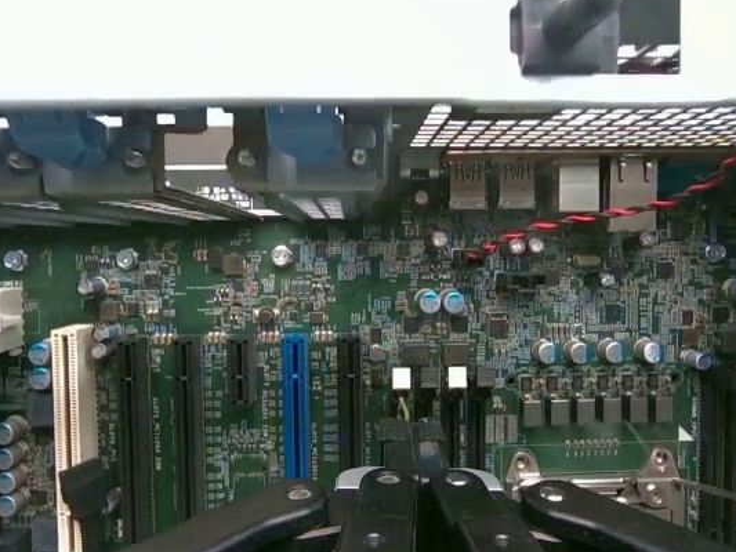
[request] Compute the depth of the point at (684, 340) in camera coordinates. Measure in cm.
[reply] Depth: 21.8 centimeters.
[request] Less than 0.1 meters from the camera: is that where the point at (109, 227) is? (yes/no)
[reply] no
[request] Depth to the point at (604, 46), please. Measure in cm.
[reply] It's about 6.1 centimeters away.
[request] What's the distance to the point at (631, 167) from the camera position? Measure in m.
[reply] Approximately 0.184 meters.
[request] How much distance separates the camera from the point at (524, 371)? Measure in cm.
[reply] I'd estimate 21.7 centimeters.
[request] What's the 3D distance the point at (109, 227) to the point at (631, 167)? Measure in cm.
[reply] approx 19.3 centimeters
